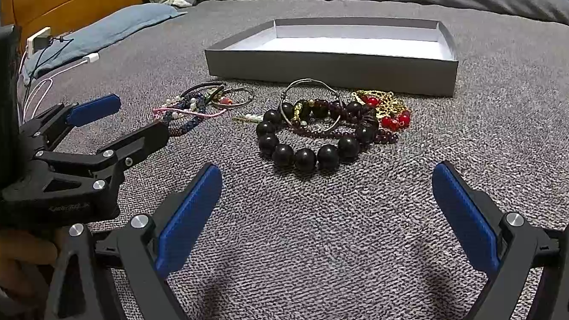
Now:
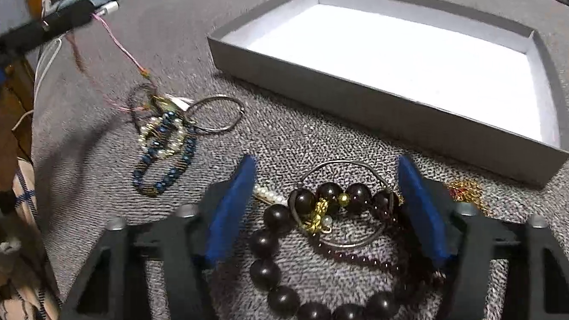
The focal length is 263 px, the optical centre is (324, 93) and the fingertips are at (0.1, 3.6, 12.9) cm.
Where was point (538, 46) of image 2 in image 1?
[441, 29]
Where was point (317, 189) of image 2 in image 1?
[295, 103]
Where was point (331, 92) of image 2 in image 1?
[295, 64]
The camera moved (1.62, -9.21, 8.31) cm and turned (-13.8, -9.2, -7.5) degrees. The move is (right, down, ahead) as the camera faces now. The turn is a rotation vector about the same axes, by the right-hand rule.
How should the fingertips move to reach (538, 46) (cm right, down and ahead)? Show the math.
Match in image 1: (441, 29)
Lens distortion: too large to triangulate
Depth by eye ~ 20.4 cm
Right of the camera ~ 22.5 cm
Down from the camera ~ -5.0 cm
From the fingertips = (right, down, depth) - fingertips = (22.5, -5.0, 20.4) - (0.1, 3.6, 12.9) = (22.4, -8.6, 7.5) cm
Between the fingers? no
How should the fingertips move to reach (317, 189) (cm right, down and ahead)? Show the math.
Match in image 1: (295, 103)
Lens distortion: small
Corrected for the turn = (295, 103) rotated by (13.8, 9.2, 7.5) degrees = (340, 38)
Parallax in y = 38 - 189 = -151 px
Pixels from centre = 38 - 93 = -55 px
Depth = (focal length * move down - pixels from centre * move ahead) / parallax = (263 * (-9.21) - (-55) * 8.31) / (-151) = (-2422.23 - (-457.05)) / (-151) = -1965.18 / (-151) = 13.0 cm
Right of the camera ~ -0.3 cm
Down from the camera ~ 5.0 cm
From the fingertips = (right, down, depth) - fingertips = (-0.3, 5.0, 13.0) - (0.1, 3.6, 12.9) = (-0.4, 1.4, 0.1) cm
Between the fingers? maybe
